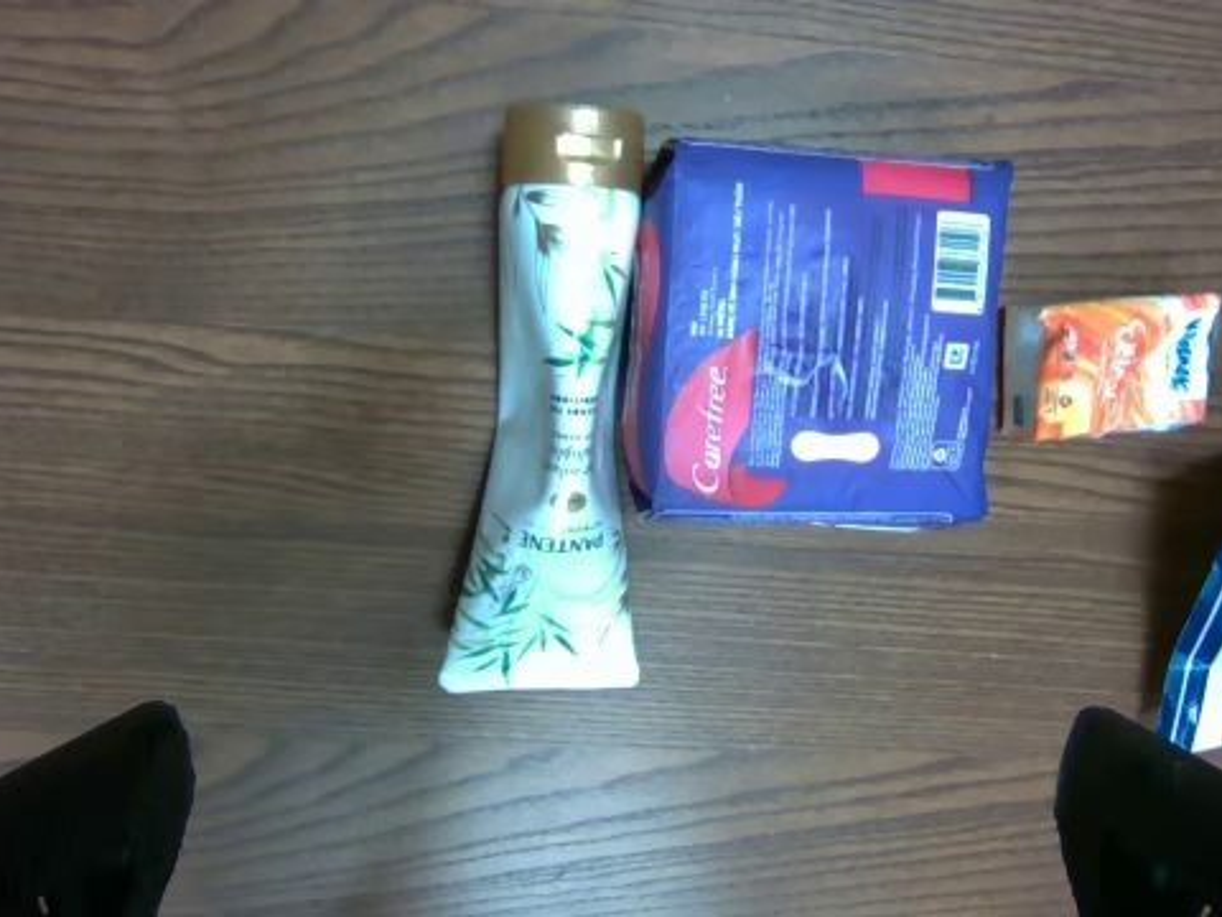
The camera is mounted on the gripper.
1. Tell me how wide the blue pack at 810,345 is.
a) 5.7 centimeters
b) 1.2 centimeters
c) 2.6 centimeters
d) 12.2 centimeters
d) 12.2 centimeters
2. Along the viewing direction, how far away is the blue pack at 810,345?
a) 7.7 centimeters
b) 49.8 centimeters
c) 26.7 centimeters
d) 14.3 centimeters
c) 26.7 centimeters
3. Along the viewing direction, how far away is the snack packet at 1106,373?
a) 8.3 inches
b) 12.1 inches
b) 12.1 inches
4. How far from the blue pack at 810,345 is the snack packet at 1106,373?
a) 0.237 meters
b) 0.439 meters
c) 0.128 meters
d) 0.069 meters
c) 0.128 meters
